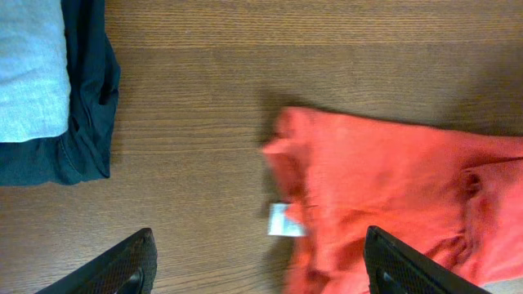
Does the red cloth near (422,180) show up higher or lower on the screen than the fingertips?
Higher
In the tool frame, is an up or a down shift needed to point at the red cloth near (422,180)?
down
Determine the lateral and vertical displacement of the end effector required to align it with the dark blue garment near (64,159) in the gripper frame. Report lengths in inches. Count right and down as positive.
(-6.8, 1.5)
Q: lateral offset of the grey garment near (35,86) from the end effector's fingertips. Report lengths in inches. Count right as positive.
-6.1
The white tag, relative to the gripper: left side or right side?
right
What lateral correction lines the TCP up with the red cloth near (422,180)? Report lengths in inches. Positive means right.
7.8
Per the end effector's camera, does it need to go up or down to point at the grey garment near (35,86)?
up
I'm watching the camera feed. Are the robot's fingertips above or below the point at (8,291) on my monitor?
Above
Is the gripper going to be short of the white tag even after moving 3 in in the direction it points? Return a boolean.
True
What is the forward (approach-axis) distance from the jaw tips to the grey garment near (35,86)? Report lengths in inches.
4.3
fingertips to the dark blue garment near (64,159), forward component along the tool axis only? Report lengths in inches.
5.1
